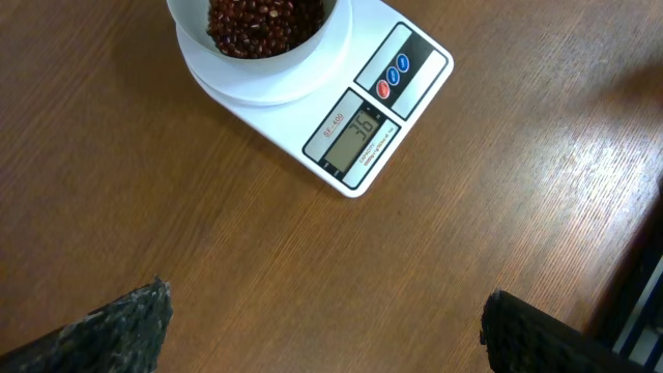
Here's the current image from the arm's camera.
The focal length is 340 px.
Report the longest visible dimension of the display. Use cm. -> Approx. 5.2 cm
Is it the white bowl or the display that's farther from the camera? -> The display
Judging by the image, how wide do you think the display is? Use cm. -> Approx. 2.1 cm
